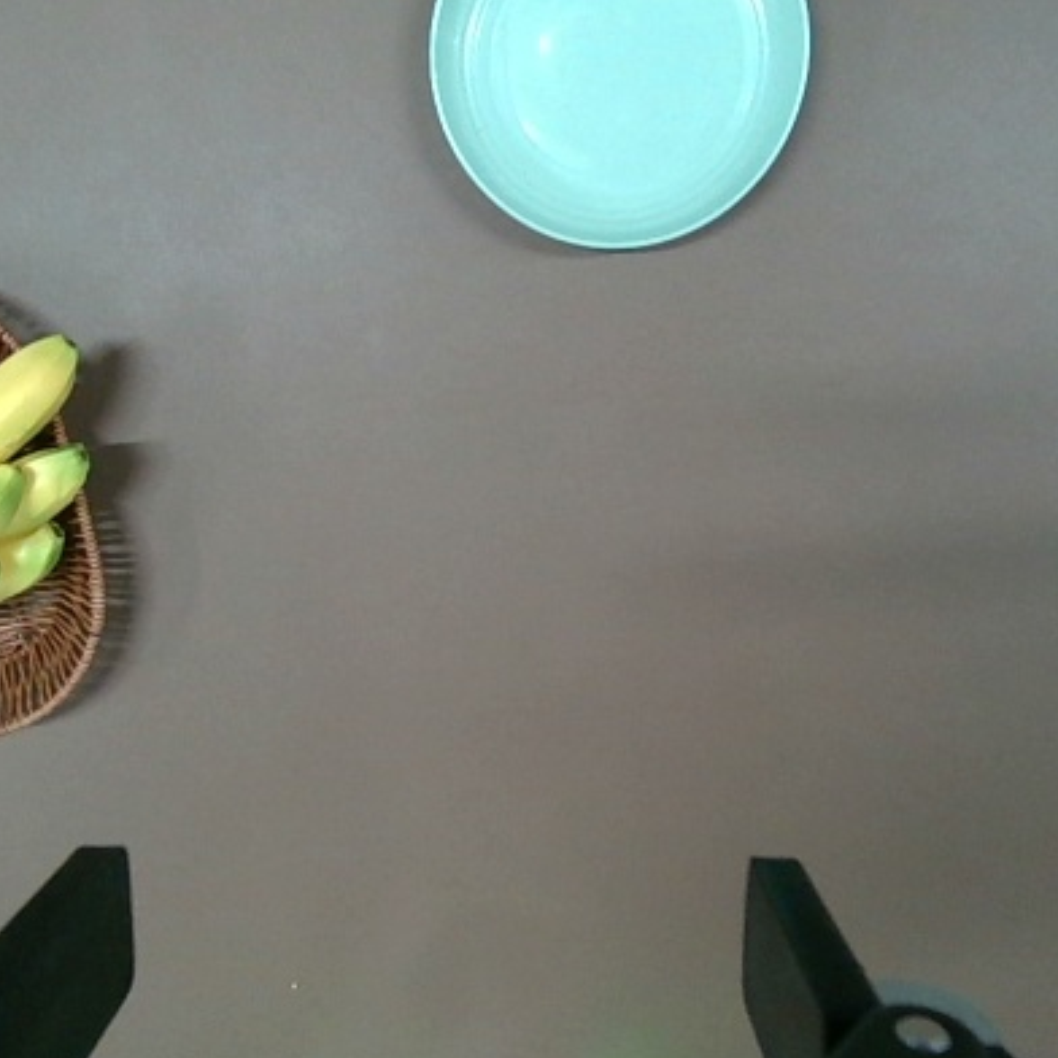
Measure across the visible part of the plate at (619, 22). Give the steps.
Physical size: about 19.9 cm
Edges: (430, 55), (808, 55)
Size in pixels = 808 - 430 = 378 px
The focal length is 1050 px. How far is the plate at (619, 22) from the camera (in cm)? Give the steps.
Depth = focal length * physical size / size in pixels = 1050 * 19.9 / 378 = 55.3 cm
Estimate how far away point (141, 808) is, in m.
0.680
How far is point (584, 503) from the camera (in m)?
0.623
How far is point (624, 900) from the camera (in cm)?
67.8
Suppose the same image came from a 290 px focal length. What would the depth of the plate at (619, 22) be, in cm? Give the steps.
Depth = focal length * physical size / size in pixels = 290 * 19.9 / 378 = 15.3 cm
